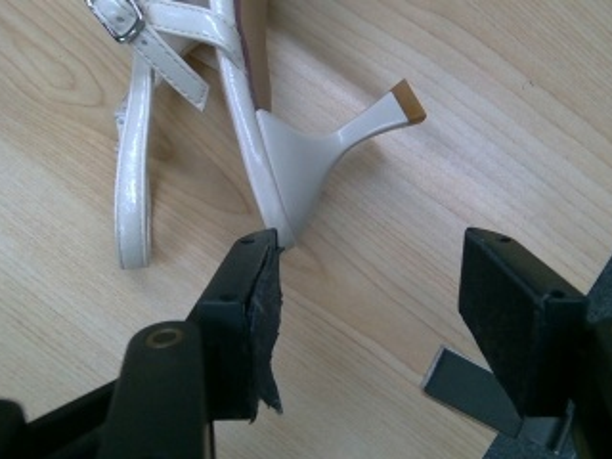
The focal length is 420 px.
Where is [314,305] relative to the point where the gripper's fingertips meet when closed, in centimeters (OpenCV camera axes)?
(-1.3, 2.5, 6.3)

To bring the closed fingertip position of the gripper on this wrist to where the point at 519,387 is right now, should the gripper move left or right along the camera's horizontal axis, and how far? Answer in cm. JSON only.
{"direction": "right", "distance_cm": 2.2}

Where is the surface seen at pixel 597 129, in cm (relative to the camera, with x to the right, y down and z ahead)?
(13.8, -4.8, 18.6)

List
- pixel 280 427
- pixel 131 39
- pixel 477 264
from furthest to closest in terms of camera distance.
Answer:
1. pixel 280 427
2. pixel 131 39
3. pixel 477 264

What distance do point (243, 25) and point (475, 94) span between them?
0.11m

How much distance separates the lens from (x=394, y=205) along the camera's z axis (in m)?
0.18

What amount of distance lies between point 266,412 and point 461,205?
0.396ft

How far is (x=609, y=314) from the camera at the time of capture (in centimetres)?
84.1

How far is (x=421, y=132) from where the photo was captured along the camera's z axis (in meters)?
0.18

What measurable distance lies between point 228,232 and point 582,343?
136 mm

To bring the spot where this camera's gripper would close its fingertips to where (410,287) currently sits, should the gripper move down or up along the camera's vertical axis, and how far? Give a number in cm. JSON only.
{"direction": "down", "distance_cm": 1.9}

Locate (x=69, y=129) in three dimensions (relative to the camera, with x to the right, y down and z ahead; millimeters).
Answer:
(-97, -41, 178)

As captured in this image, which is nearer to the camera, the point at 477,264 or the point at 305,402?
the point at 477,264

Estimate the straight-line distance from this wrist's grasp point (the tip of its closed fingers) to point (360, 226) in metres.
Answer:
0.07

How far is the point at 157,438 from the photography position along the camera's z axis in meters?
0.05

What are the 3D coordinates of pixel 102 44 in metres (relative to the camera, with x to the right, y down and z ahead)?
(-0.086, -0.078, 0.182)

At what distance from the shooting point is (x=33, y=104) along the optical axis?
0.18 metres

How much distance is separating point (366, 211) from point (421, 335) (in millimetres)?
58

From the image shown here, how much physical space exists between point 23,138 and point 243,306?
0.16 metres

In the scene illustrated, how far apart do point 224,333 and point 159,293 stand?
111 millimetres

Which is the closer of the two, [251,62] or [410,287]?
[251,62]

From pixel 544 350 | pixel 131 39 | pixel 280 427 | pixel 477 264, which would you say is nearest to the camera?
pixel 544 350

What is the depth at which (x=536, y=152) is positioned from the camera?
0.604 feet

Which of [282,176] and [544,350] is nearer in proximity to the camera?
[544,350]

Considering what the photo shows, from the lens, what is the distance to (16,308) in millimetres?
171

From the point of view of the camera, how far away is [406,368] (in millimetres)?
173

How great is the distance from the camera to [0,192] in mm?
175
